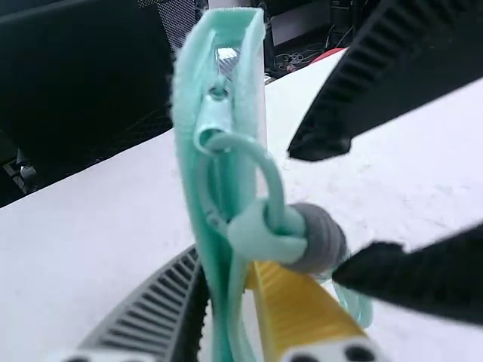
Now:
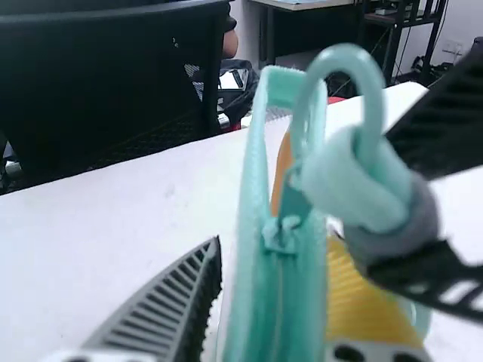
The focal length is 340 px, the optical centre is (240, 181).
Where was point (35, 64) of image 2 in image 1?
[24, 65]
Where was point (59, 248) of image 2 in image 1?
[79, 243]
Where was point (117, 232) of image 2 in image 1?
[131, 219]
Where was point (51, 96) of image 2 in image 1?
[46, 94]
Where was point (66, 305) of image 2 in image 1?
[93, 296]
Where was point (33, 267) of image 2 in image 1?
[57, 264]
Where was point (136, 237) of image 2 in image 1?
[151, 221]
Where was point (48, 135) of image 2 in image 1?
[52, 134]
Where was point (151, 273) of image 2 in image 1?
[169, 254]
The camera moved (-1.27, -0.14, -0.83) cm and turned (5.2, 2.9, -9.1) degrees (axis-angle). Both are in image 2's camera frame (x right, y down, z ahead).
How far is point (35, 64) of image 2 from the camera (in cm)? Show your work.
Match in image 1: (24, 65)
Lens distortion: small
Without the rotation = (24, 65) rotated by (-5.2, -2.9, 9.1) degrees = (25, 62)
Parallax in x = 25 - 35 = -10 px
Pixels from centre = 25 - 240 = -215 px
Depth = (focal length * move right - pixels from centre * move ahead) / parallax = (340 * (-1.27) - (-215) * (-0.83)) / (-10) = (-431.8 - 178.45) / (-10) = -610.25 / (-10) = 61.0 cm
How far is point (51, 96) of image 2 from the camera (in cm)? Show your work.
Match in image 1: (46, 94)
Lens distortion: small
Without the rotation = (46, 94) rotated by (-5.2, -2.9, 9.1) degrees = (42, 93)
Parallax in x = 42 - 51 = -9 px, too small to triangulate
Depth by eye ~ 65.1 cm
